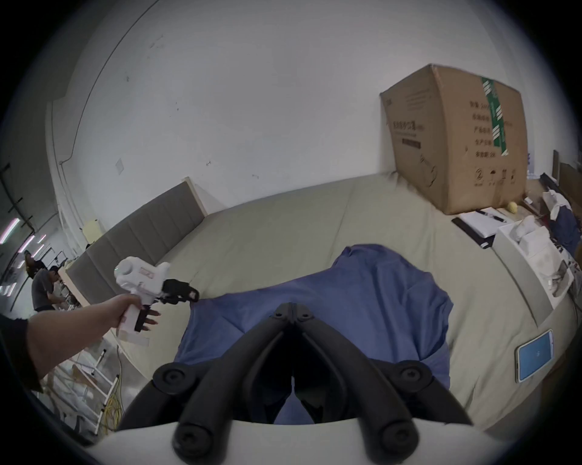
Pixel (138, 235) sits seventy-eight centimetres from the camera.
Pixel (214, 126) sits ninety-nine centimetres from the camera.
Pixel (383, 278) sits thirty-three centimetres from the camera.
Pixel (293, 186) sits one hundred fourteen centimetres from the camera.
